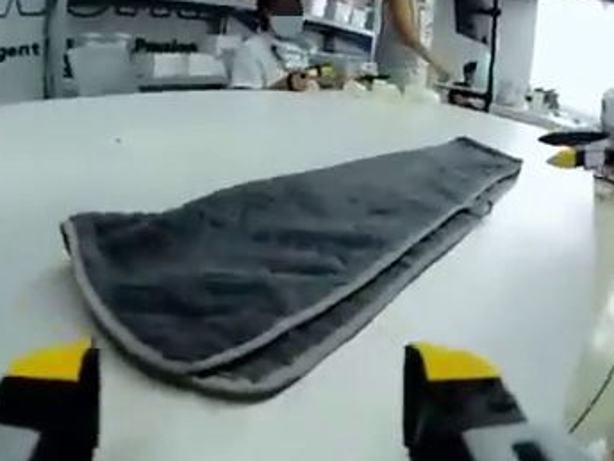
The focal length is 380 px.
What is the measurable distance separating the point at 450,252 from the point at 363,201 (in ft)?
0.313

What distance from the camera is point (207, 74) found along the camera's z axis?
90.54 inches

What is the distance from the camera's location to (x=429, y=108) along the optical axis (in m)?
1.421

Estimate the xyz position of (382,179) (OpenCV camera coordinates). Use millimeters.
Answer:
(84, -54, 405)

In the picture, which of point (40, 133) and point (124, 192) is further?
point (40, 133)

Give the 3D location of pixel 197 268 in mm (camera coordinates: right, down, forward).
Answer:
(-65, 24, 218)

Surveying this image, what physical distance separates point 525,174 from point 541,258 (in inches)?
14.59

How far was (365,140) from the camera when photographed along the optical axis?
700mm

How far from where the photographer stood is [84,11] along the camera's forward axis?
6.410ft

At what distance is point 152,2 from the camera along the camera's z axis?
7.521 feet

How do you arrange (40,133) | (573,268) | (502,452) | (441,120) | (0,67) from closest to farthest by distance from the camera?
(502,452) → (573,268) → (40,133) → (441,120) → (0,67)

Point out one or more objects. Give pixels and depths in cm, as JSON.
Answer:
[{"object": "long dark grey towel", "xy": [277, 256], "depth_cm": 24.8}]

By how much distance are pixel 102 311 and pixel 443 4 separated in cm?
642.5

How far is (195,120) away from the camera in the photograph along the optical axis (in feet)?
2.323

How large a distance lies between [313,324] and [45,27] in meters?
2.751

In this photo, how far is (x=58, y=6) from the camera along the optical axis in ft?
4.610

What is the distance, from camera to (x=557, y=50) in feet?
14.393

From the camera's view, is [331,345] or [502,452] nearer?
[502,452]
